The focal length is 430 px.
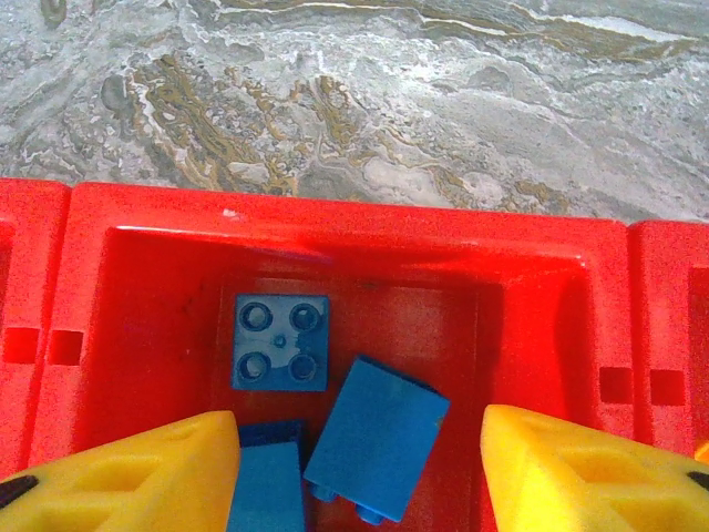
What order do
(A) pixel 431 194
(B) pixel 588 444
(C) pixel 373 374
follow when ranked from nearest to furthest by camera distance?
(B) pixel 588 444, (C) pixel 373 374, (A) pixel 431 194

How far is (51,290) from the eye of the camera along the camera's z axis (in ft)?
0.290

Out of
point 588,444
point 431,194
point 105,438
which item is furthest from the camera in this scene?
point 431,194

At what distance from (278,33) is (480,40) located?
8.5 centimetres

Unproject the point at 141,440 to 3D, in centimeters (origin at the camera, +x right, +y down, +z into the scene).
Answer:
(-3.8, 3.1, 7.6)

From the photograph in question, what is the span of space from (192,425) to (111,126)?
145 millimetres

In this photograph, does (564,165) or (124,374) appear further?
(564,165)

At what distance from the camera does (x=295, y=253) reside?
0.109m

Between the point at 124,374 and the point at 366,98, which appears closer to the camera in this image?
the point at 124,374

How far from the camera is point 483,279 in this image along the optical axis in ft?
0.445

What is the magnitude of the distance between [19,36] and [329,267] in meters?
0.171

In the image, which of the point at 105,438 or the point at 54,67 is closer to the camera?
the point at 105,438

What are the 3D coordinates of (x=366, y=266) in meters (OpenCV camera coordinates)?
(0.003, 0.000, 0.126)

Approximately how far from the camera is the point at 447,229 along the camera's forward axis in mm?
91

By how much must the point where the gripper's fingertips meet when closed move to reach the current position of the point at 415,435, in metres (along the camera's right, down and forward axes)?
(0.017, 0.015, 0.035)

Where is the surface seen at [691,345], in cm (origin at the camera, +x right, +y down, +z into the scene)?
(6.9, 1.6, 8.8)

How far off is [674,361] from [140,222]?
11.4cm

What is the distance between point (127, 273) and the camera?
98 millimetres

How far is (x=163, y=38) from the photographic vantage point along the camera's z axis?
0.180 meters

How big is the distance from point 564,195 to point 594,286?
0.314ft

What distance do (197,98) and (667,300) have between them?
174 millimetres

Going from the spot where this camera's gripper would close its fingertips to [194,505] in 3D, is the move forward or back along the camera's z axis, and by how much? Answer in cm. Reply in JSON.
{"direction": "back", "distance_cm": 2.2}

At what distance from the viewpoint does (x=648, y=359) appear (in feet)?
0.288

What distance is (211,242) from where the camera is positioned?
9.7cm

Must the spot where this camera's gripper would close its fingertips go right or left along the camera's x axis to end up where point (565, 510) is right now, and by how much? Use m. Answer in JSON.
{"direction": "right", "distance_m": 0.027}

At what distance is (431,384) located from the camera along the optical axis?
0.159m

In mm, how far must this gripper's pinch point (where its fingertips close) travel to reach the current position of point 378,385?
36
